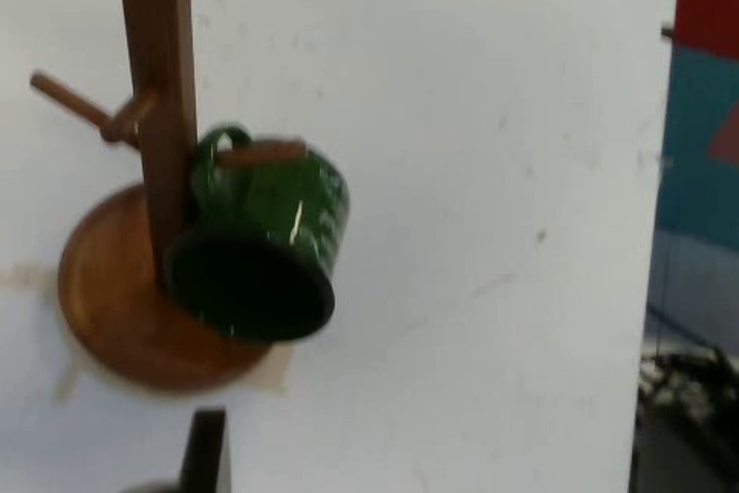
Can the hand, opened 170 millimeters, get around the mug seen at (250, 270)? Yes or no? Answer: yes
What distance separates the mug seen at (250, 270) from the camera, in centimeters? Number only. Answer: 48.9
